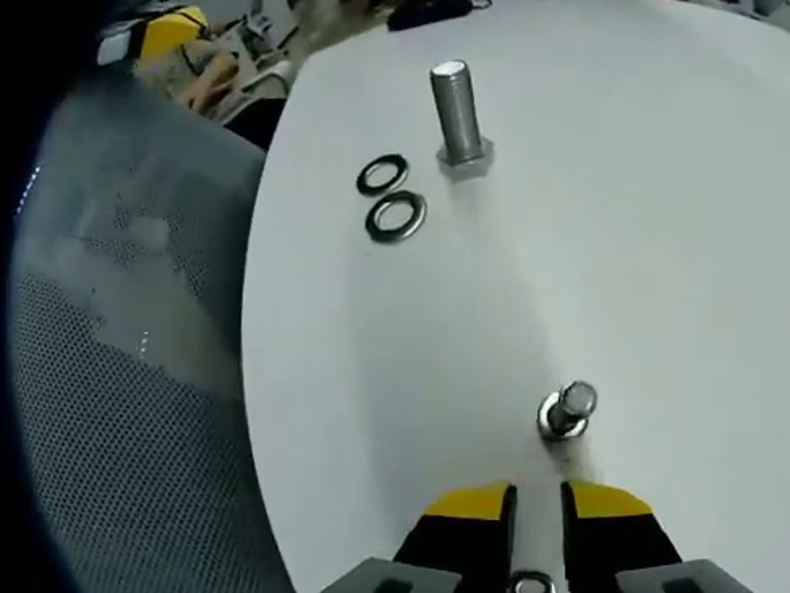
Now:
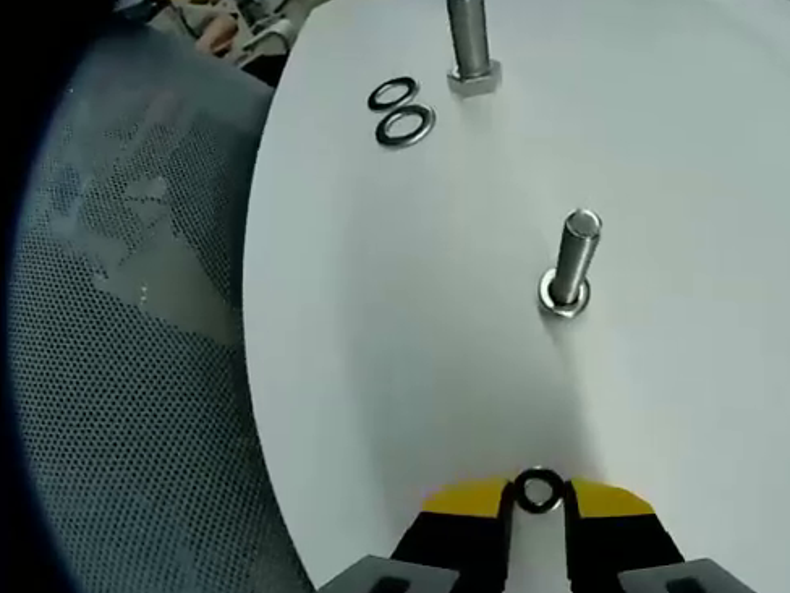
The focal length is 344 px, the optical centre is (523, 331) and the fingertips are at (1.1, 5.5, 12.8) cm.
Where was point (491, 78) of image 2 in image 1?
[483, 161]
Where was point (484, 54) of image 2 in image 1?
[475, 135]
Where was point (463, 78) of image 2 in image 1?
[453, 162]
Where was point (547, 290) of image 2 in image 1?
[546, 416]
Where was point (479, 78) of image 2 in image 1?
[471, 162]
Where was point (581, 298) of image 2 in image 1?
[579, 425]
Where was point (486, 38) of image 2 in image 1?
[475, 117]
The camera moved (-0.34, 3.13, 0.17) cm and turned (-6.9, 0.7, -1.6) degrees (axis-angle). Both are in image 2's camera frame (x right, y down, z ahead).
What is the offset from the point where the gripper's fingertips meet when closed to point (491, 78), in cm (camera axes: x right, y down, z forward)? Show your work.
In image 1: (483, 161)
Lens distortion: too large to triangulate
Depth by eye ≈ 16.4 cm
Right of the camera ≈ -1.9 cm
Down from the camera ≈ -15.2 cm
From the fingertips = (right, down, depth) − fingertips = (-1.9, -15.2, 16.4) − (1.1, 5.5, 12.8) = (-3.0, -20.7, 3.6) cm
Between the fingers? no
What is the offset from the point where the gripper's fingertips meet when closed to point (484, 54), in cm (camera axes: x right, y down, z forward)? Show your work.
In image 1: (475, 135)
Lens distortion: too large to triangulate
Depth by eye ≈ 14.9 cm
Right of the camera ≈ -2.2 cm
Down from the camera ≈ -16.0 cm
From the fingertips = (right, down, depth) − fingertips = (-2.2, -16.0, 14.9) − (1.1, 5.5, 12.8) = (-3.3, -21.5, 2.1) cm
Between the fingers? no
